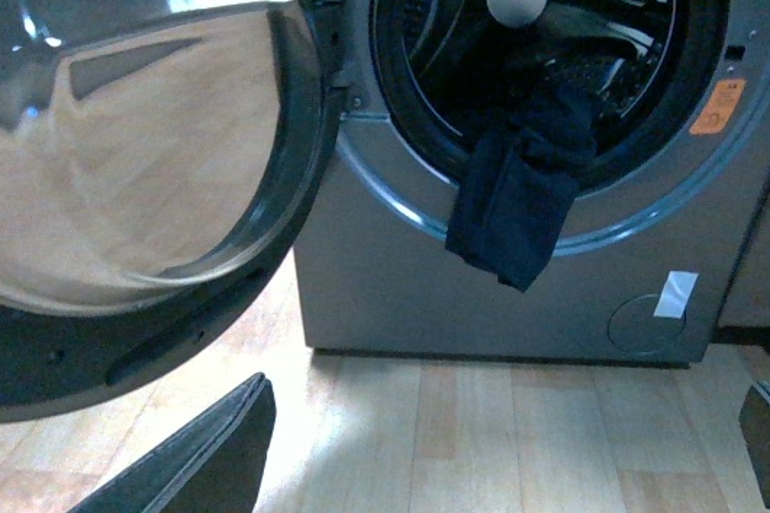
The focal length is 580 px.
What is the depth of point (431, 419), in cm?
83.7
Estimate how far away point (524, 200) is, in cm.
72.7
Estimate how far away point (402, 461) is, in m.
0.778
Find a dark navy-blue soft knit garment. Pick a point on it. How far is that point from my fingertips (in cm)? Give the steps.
Where the fingertips would meet: at (499, 413), depth ≈ 10.2 cm
Dark navy-blue soft knit garment: at (519, 203), depth ≈ 72.7 cm
Ahead = object depth − fingertip depth = 72.7 − 10.2 = 62.5 cm
Right of the fingertips ≈ 8.0 cm
Down from the fingertips ≈ -13.1 cm
Total distance = √(ahead² + right² + down²) = √(62.5² + 8.0² + (-13.1)²) = 64.4 cm
